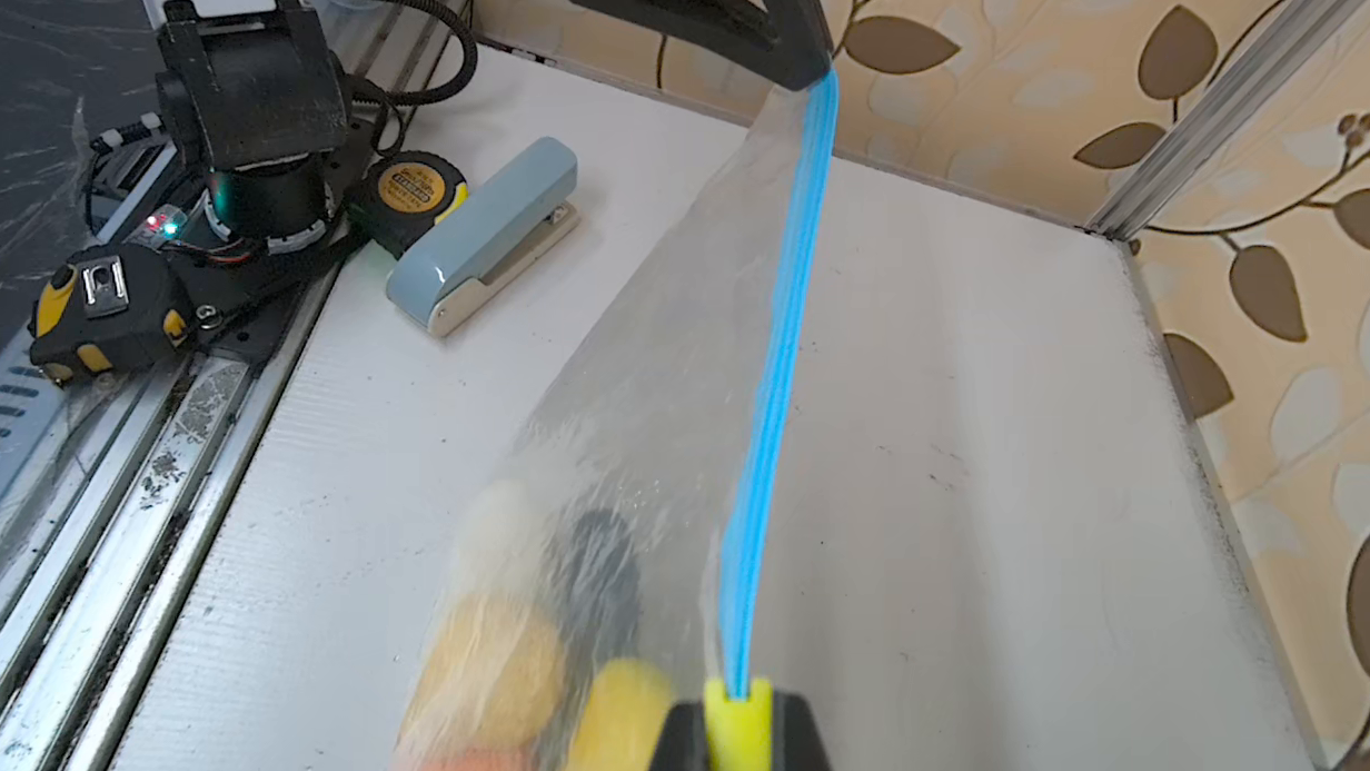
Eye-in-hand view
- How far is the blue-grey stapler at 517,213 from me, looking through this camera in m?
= 0.491
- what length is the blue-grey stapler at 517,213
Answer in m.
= 0.147
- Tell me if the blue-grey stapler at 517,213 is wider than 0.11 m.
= no
